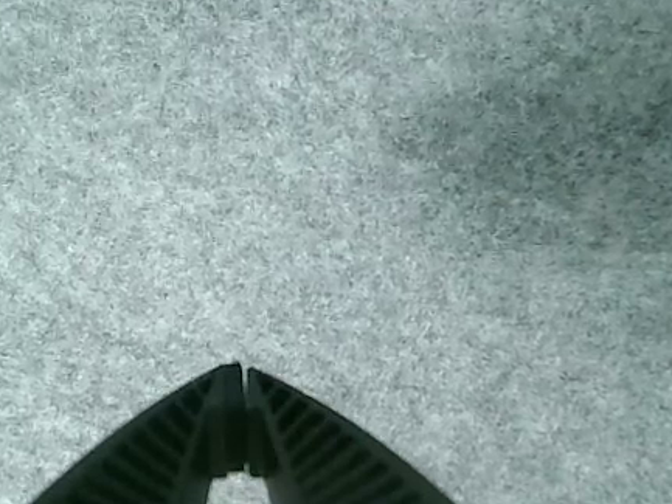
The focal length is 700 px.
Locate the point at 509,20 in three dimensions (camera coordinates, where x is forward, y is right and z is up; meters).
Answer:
(0.211, 0.050, 0.067)

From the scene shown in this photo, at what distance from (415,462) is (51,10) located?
0.619 feet

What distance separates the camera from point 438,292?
228 mm

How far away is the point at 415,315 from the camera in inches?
9.05

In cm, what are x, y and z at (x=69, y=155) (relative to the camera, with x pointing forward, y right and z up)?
(22.4, -8.7, 3.1)

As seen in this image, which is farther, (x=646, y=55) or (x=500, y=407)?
(x=500, y=407)

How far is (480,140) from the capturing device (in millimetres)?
218

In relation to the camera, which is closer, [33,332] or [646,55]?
[646,55]

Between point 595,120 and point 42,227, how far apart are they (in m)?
0.178

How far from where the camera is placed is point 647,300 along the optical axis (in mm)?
226

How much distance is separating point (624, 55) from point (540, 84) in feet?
0.079

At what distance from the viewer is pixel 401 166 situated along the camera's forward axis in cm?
22.1

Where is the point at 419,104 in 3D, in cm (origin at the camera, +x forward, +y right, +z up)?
(21.7, 2.5, 4.5)

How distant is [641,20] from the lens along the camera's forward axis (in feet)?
0.687

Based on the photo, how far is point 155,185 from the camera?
22.5cm

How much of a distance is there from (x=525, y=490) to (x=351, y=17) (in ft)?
0.536

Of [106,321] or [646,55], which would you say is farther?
[106,321]

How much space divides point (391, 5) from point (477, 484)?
0.518 feet

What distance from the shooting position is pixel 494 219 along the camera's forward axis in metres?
0.222

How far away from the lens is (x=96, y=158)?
22.4cm

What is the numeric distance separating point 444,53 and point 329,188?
53 mm
